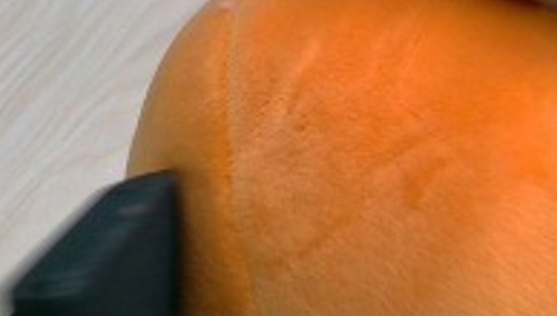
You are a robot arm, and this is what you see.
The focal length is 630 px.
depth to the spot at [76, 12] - 28.0 cm
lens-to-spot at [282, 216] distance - 8.0 cm
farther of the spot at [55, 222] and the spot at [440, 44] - the spot at [55, 222]
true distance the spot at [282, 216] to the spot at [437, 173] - 2.0 cm
